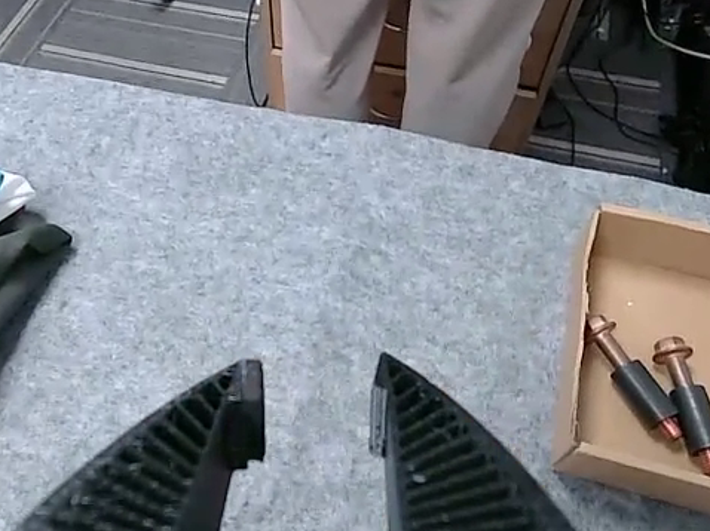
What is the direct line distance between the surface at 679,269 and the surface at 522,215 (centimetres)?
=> 9.2 centimeters.
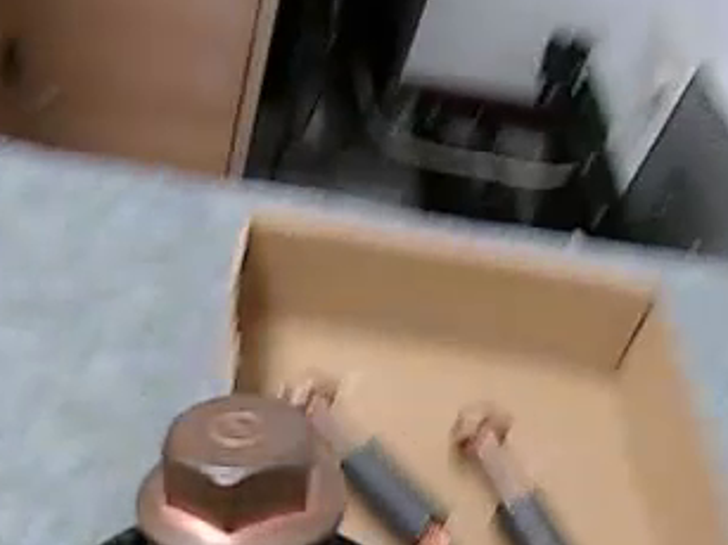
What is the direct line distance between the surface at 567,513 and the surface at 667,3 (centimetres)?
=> 111.6 centimeters.
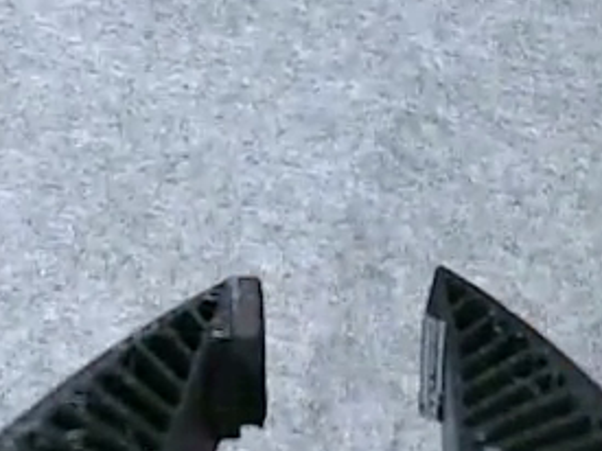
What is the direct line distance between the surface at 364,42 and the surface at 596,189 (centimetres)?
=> 12.0 centimeters.
